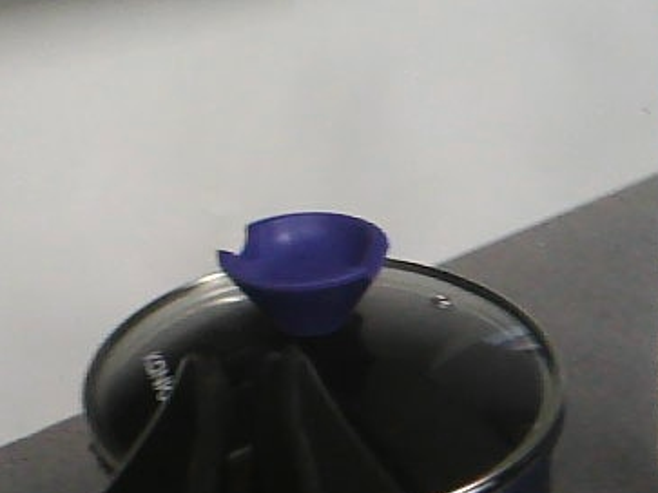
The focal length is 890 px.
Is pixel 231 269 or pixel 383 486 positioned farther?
pixel 231 269

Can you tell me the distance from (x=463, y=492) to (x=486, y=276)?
438 millimetres

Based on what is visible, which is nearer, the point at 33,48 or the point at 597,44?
the point at 33,48

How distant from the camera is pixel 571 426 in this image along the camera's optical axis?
528 millimetres

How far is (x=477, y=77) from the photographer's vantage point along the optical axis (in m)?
0.689

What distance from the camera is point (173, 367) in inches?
13.30

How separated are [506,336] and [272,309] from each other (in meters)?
0.092

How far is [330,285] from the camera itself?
0.292 metres

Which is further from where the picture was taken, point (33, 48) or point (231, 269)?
point (33, 48)

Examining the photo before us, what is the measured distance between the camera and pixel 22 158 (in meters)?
0.502

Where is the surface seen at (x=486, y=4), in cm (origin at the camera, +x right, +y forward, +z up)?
(11.9, 67.5, 18.3)

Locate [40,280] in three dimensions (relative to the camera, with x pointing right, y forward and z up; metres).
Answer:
(-0.174, 0.532, -0.021)

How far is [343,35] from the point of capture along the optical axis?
60.8 centimetres

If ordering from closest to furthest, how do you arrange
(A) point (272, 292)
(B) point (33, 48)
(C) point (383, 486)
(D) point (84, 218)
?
(C) point (383, 486), (A) point (272, 292), (B) point (33, 48), (D) point (84, 218)

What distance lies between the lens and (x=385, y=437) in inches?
11.10

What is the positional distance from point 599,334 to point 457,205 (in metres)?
0.156

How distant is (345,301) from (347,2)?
1.151ft

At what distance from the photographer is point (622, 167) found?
817mm

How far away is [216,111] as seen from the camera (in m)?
0.567

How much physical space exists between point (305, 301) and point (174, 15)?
0.295 meters

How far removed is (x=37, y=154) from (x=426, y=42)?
298mm

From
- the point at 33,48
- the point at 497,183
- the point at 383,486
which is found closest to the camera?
the point at 383,486

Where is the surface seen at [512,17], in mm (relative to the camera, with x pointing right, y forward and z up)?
(141, 693, 177)
